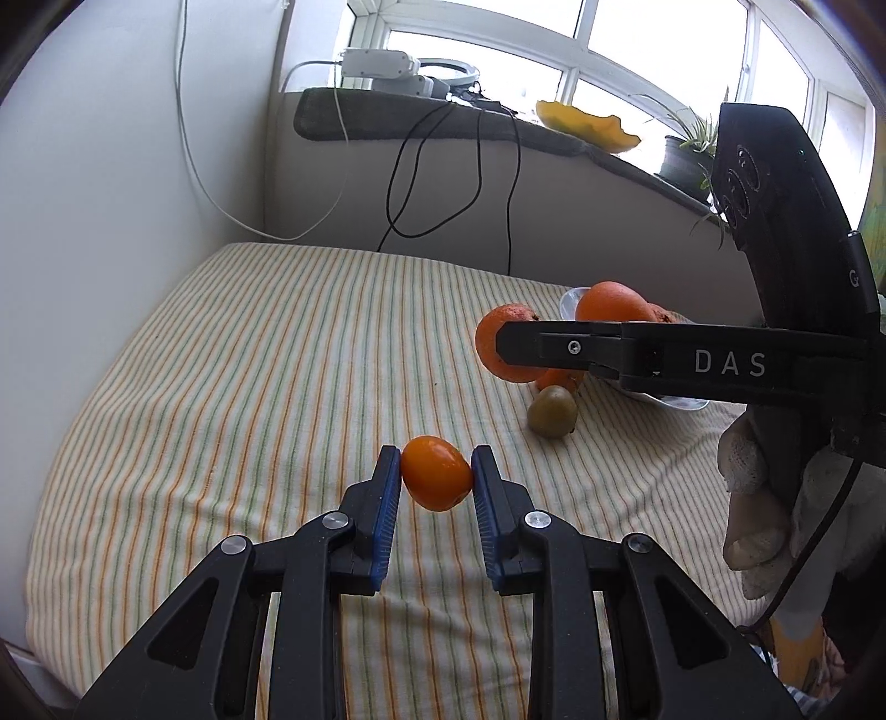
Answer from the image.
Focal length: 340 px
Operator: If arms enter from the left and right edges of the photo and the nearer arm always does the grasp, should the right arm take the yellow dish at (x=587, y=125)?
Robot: yes
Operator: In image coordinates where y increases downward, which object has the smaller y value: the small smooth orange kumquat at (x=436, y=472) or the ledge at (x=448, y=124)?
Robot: the ledge
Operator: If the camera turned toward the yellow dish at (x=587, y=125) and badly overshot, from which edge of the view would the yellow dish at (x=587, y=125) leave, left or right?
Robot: left
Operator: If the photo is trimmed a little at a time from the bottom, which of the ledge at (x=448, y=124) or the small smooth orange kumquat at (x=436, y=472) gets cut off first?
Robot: the small smooth orange kumquat
